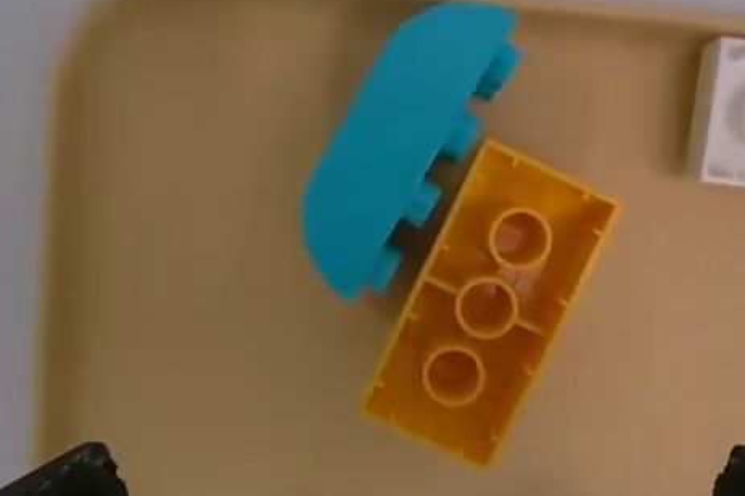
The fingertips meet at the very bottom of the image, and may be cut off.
- Operator question: how far should I jog the arm left/right and up/down to center on the curved turquoise plastic block at <391, 150>?
- left by 0.005 m / up by 0.036 m
- Is the gripper more to the left than the shallow tan tray at <208, 279> is?
- no
- I'm aiming for the upturned orange-yellow rectangular brick at <488, 310>: left or right from here?
- right
